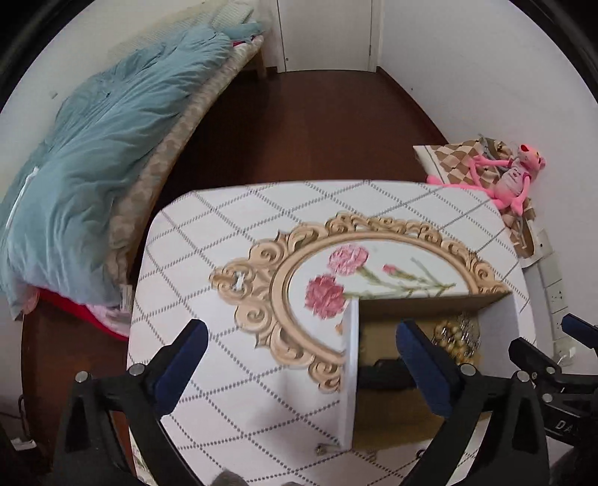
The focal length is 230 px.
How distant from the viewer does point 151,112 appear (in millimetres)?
368

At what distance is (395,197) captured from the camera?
300mm

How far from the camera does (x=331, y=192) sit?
1.016 ft

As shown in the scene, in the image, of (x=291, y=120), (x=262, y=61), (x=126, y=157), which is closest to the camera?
(x=126, y=157)

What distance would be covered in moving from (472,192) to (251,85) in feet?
6.361

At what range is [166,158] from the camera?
0.446 metres

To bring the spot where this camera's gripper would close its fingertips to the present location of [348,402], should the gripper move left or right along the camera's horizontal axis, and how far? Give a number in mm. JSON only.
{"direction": "right", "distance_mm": 34}

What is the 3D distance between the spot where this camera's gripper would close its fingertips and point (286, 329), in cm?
11.0

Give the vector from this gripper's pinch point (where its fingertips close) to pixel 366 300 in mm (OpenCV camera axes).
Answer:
(52, 1, 40)

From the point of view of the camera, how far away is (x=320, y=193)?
1.018 ft

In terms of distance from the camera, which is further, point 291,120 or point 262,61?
point 262,61

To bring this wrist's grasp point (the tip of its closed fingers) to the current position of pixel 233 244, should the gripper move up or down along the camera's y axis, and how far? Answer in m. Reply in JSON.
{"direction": "up", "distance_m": 0.047}

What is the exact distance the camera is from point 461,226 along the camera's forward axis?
0.272 metres

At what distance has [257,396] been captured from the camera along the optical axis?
7.80 inches

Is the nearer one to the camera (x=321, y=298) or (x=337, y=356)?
(x=337, y=356)

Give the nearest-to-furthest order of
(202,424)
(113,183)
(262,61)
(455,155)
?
(202,424)
(113,183)
(455,155)
(262,61)

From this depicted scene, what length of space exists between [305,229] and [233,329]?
0.146 meters

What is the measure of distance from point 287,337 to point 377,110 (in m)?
1.505

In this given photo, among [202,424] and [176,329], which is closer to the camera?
[202,424]

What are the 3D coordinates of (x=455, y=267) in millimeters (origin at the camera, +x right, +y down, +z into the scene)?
(198, 18, 246)

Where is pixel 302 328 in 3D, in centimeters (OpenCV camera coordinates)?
(0.3, 7.7, 23.0)

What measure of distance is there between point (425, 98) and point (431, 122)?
0.186m

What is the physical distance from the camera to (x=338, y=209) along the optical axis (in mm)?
296

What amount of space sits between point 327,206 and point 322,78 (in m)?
1.877

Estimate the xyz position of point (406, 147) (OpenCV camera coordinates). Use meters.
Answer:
(0.563, -0.561, 1.027)

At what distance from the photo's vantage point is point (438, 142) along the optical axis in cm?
100.6

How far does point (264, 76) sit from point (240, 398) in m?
2.231
